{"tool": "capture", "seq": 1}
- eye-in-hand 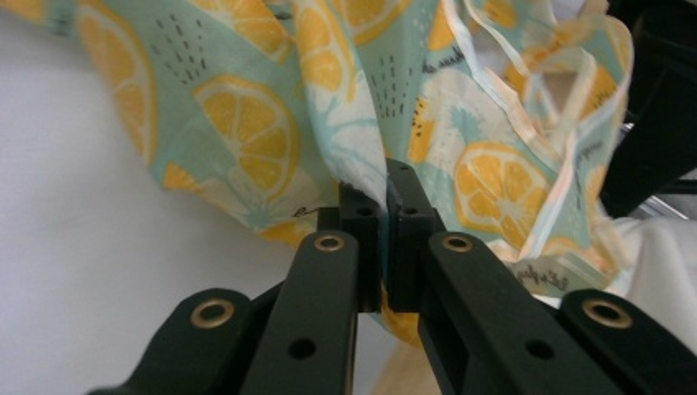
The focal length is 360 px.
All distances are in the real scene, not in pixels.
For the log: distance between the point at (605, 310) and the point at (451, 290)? about 2.6 cm
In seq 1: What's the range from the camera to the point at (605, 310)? about 6.0 cm
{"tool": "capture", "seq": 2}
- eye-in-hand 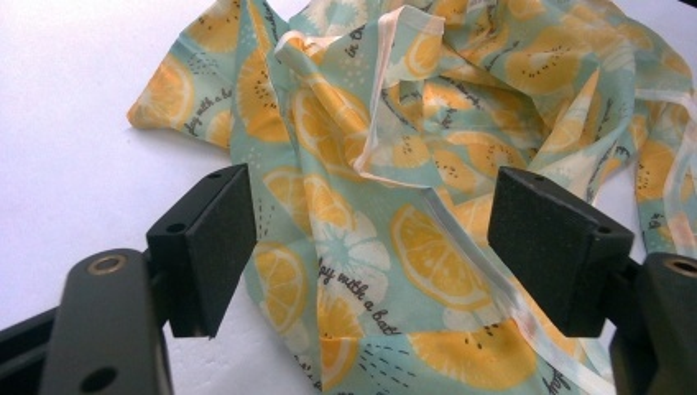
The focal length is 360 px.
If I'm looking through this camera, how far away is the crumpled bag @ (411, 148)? about 16.7 cm
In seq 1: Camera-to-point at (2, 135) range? about 15.2 cm
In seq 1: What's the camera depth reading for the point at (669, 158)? about 41.3 cm
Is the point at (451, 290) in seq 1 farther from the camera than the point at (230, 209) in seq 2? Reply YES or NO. NO
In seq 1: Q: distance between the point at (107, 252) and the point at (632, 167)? about 54.6 cm
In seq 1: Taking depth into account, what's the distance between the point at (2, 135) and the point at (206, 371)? about 17.3 cm
